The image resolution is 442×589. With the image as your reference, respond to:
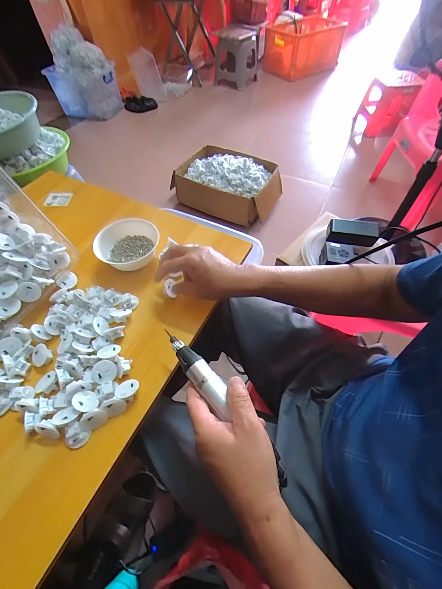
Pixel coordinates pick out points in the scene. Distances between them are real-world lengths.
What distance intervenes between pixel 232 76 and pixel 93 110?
901 millimetres

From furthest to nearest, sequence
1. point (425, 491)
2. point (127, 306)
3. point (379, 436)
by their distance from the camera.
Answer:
point (127, 306)
point (379, 436)
point (425, 491)

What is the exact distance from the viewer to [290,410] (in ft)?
1.404

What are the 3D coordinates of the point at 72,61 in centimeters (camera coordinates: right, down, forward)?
(-78.7, -123.5, 138.1)

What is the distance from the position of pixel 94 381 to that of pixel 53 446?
0.090m

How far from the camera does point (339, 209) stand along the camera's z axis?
1263mm

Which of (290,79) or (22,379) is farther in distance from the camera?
(290,79)

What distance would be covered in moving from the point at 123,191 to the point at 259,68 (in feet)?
4.246

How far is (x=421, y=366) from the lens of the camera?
0.283m

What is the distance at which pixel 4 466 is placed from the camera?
0.329 meters

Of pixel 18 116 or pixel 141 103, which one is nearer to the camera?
pixel 18 116

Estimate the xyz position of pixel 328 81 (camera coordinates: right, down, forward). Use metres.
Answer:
(0.903, -1.790, 2.185)

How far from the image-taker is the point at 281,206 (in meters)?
1.209

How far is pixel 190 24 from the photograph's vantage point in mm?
1922

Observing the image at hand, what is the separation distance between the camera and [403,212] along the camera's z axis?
1.039 meters

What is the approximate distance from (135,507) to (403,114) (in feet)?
6.887

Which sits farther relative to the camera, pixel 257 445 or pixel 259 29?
pixel 259 29

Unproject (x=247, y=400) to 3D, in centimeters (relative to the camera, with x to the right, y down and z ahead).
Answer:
(2.9, 11.4, 28.2)

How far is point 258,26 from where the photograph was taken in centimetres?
153.1

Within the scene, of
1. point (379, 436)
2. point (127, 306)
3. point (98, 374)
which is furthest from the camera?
point (127, 306)

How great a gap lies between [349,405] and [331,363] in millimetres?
101

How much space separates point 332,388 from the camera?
0.435 metres

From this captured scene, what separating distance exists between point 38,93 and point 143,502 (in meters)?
2.189
